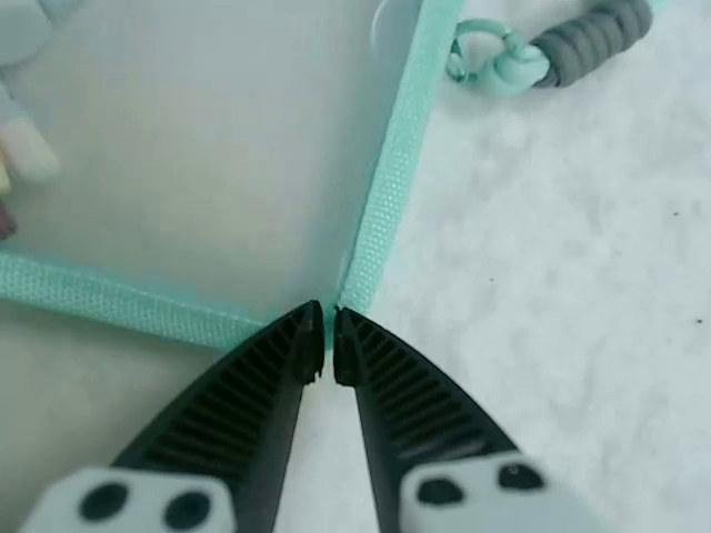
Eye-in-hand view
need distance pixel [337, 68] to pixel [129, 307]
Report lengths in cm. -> 8.7 cm
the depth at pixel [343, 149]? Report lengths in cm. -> 14.3 cm
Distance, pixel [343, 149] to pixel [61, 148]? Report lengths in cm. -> 7.6 cm
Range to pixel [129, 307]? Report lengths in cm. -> 12.7 cm
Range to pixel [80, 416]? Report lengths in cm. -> 13.0 cm
